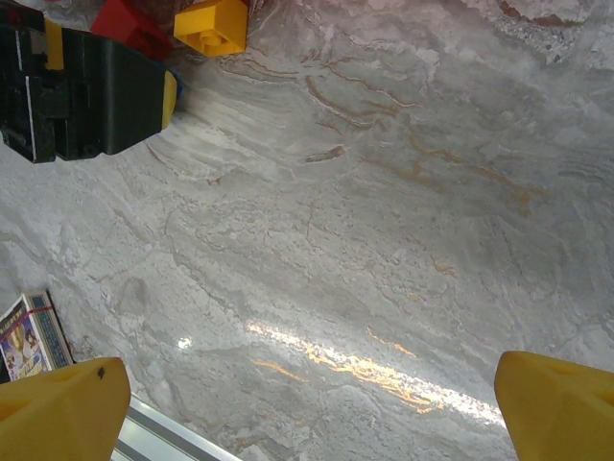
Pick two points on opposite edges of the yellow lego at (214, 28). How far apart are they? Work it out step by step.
Actual span ≈ 4.4 cm
Edges: (175, 28), (247, 28)
Span in pixels = 247 - 175 = 72 px
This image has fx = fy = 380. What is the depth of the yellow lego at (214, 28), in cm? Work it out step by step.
Depth = focal length · actual span / span in pixels = 380 · 4.4 / 72 = 23.2 cm
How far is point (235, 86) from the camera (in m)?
0.245
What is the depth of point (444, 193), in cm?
18.8
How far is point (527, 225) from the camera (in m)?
0.171
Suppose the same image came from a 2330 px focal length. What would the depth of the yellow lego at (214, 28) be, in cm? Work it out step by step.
Depth = focal length · actual span / span in pixels = 2330 · 4.4 / 72 = 142.4 cm
